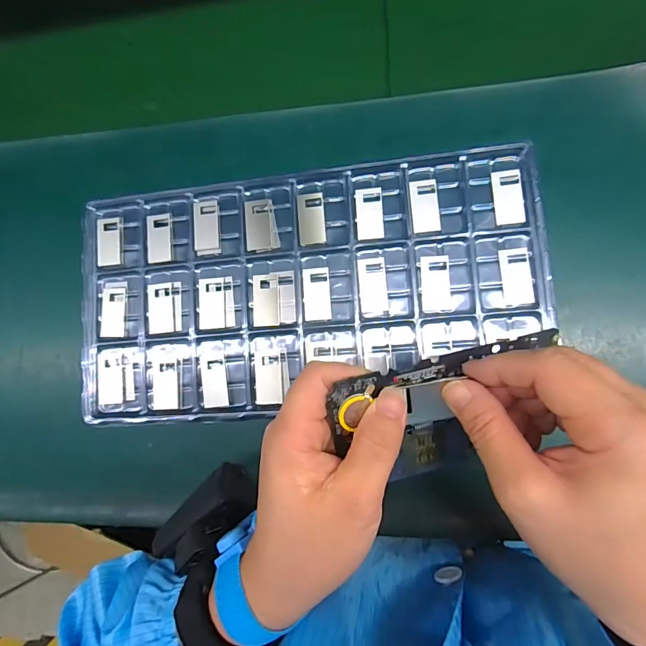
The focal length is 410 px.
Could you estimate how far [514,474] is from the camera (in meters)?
0.162

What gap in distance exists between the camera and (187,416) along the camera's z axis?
1.106 feet

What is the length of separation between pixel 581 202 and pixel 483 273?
10.1 centimetres

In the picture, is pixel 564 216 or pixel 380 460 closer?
pixel 380 460

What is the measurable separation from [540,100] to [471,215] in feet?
0.367

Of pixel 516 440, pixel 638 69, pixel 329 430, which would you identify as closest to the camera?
pixel 516 440

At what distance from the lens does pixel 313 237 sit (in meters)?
0.344

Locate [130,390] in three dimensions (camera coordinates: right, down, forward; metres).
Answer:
(-0.168, 0.059, 0.354)

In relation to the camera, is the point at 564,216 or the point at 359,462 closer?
the point at 359,462

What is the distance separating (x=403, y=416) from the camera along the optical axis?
0.635ft

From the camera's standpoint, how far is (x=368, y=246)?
13.20 inches

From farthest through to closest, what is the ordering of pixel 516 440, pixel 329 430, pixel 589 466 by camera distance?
pixel 329 430
pixel 516 440
pixel 589 466

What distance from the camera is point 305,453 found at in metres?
0.186

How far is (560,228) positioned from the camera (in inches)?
13.07

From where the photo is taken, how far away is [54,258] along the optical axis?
0.376 meters

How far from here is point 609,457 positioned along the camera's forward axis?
14.1cm

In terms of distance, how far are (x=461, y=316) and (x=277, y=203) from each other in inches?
7.14

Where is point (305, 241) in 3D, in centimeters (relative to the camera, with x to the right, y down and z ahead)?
(-1.4, -6.8, 34.3)

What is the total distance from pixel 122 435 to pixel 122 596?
13.6 cm

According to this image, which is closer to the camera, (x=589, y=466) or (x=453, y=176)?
(x=589, y=466)

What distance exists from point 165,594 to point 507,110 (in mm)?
426

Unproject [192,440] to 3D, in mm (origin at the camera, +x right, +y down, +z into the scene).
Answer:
(-108, 97, 337)

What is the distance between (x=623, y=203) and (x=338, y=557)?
0.333 m
